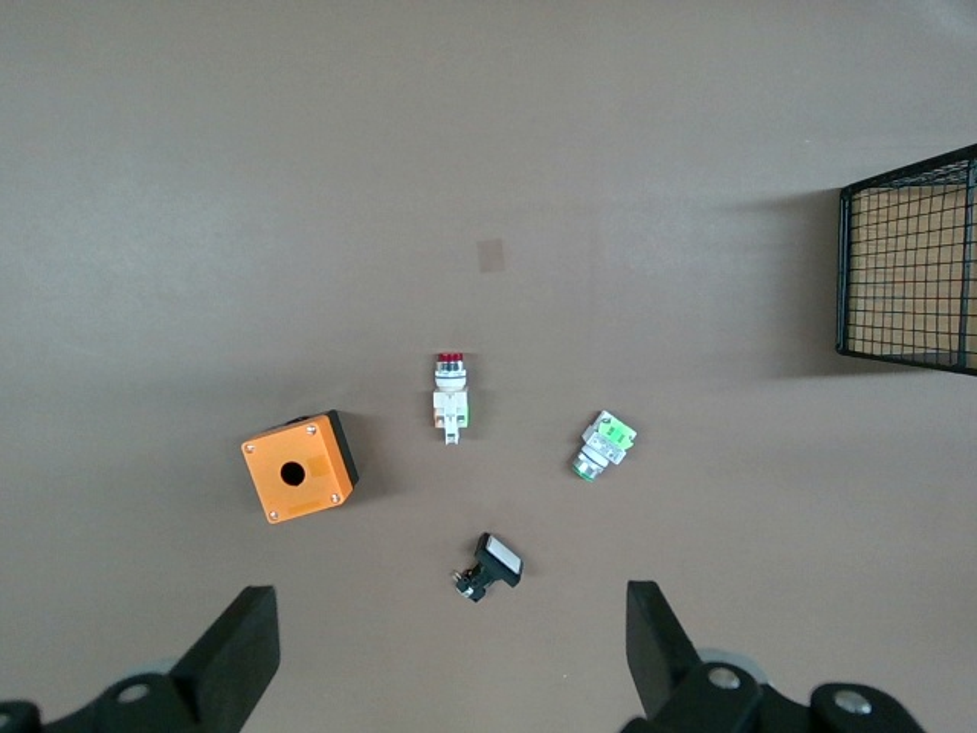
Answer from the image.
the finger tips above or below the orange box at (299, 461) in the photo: below
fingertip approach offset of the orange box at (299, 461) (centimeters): 34.7
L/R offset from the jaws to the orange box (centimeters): 15.9 to the left
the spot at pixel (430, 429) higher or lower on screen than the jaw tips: higher
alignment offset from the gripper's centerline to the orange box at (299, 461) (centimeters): 15.9 to the left; 4.6 down
